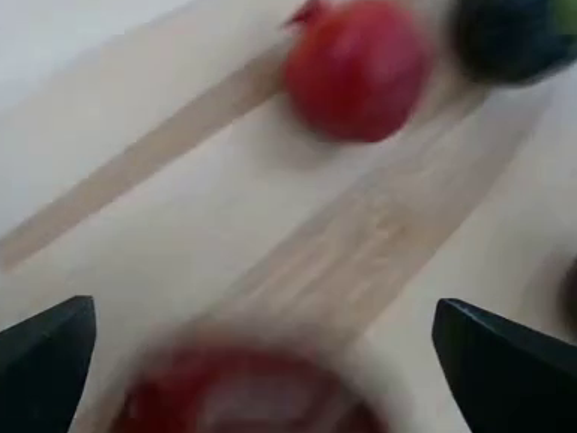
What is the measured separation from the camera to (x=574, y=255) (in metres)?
0.259

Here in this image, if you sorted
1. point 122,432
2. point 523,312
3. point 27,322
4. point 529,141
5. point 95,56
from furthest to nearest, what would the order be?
1. point 529,141
2. point 523,312
3. point 95,56
4. point 122,432
5. point 27,322

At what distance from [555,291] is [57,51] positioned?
0.235 meters

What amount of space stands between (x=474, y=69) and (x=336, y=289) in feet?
0.419

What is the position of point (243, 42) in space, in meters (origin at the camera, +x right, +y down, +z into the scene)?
(-0.017, -0.063, 0.178)

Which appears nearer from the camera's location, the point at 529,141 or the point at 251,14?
the point at 251,14

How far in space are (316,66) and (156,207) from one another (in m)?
0.070

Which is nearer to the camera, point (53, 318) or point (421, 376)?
point (53, 318)

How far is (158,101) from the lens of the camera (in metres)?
0.155

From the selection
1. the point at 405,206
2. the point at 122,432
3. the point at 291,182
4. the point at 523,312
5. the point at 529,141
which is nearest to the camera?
the point at 122,432

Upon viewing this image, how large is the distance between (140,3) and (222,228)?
80mm

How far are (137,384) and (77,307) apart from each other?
1.98 inches

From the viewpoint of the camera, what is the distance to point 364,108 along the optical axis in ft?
0.546

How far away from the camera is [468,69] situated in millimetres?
241

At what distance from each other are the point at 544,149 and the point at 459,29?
80mm

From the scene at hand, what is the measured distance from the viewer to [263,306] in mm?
161

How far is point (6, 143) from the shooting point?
12.8cm

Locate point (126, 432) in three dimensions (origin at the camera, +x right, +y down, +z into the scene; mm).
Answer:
(-44, 59, 125)

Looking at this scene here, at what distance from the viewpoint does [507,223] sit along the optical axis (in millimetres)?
236

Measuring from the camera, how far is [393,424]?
0.180m

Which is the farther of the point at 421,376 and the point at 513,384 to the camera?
the point at 421,376

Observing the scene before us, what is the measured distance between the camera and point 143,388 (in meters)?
0.131

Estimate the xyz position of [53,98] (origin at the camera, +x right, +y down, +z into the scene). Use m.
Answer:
(-0.070, -0.035, 0.137)
